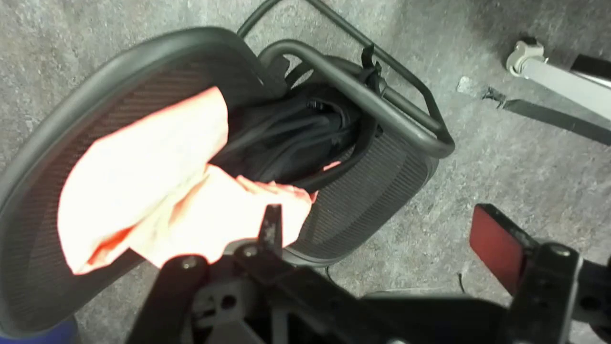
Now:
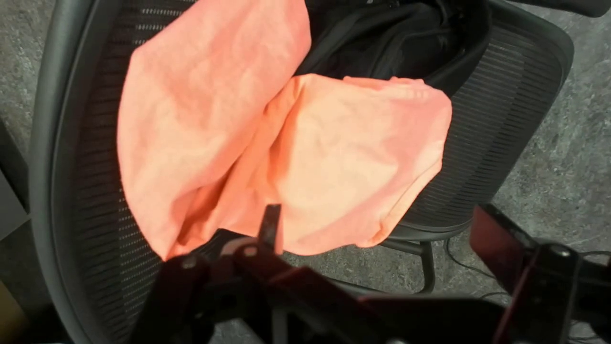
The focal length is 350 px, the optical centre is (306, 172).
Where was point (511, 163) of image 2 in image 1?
[380, 224]
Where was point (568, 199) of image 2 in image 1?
[427, 255]
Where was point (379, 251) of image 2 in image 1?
hidden
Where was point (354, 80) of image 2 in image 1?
[243, 181]
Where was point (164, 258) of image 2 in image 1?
[75, 272]
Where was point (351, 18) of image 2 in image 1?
[264, 124]
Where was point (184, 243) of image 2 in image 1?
[91, 263]
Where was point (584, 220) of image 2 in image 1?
[435, 273]
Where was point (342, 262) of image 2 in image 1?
hidden
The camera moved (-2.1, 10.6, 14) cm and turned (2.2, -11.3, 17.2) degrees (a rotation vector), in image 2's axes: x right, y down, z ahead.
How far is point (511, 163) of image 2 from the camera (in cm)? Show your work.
In image 1: (380, 224)
Lens distortion: small
Corrected for the turn = (380, 224) rotated by (-2.2, 11.3, -17.2) degrees = (471, 205)
Disparity in y = 205 − 163 = 42 px
Pixels from centre = 205 − 172 = 33 px
Depth = (focal length × move down − pixels from centre × move ahead) / disparity = (350 × 10.6 − 33 × 14) / 42 = (3710 − 462) / 42 = 3248 / 42 = 77.3 cm
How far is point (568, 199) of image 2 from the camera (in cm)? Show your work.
In image 1: (427, 255)
Lens distortion: small
Corrected for the turn = (427, 255) rotated by (-2.2, 11.3, -17.2) degrees = (536, 223)
Disparity in x = 536 − 568 = -32 px
Pixels from centre = 536 − 306 = 230 px
Depth = (focal length × move right − pixels from centre × move ahead) / disparity = (350 × (-2.1) − 230 × 14) / (-32) = (-735 − 3220) / (-32) = -3955 / (-32) = 123.6 cm
